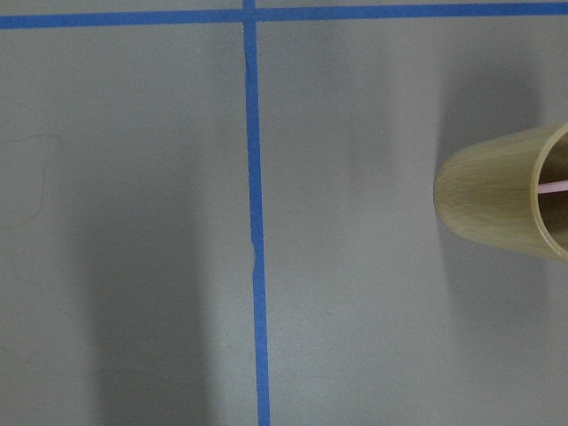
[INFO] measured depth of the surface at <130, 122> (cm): 32.9
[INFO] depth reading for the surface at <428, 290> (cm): 34.2
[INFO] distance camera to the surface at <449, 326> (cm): 34.4
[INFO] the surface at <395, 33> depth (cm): 33.2
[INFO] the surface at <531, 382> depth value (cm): 34.8
